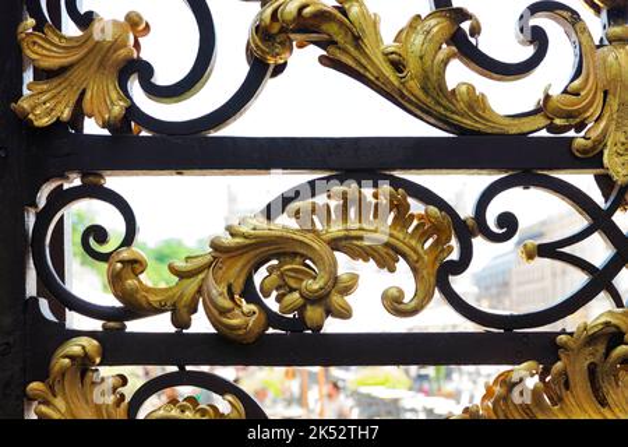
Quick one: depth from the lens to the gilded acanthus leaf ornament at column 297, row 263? Approximately 5.6 ft.
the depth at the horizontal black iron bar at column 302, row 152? The depth is 5.7 ft.
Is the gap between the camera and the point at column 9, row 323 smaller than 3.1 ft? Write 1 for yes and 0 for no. 0
